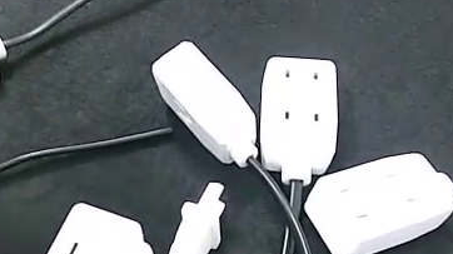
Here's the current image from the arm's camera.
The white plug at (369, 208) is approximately 1.3 inches in width.
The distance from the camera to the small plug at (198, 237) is 8.1 inches.
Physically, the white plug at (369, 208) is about 2.0 inches in length.
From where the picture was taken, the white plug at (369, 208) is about 8.0 inches away.
